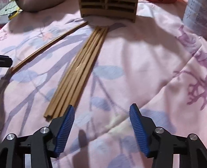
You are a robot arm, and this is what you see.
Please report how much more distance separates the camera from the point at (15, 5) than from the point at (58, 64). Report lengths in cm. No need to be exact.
104 cm.
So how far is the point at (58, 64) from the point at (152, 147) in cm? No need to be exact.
18 cm.
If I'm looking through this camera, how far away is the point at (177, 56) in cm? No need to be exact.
20 cm.
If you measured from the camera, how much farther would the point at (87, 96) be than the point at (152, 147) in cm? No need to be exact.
9 cm.
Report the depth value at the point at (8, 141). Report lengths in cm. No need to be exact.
6 cm.
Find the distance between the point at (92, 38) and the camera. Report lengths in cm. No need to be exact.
22 cm.
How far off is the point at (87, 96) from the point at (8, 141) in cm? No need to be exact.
11 cm.
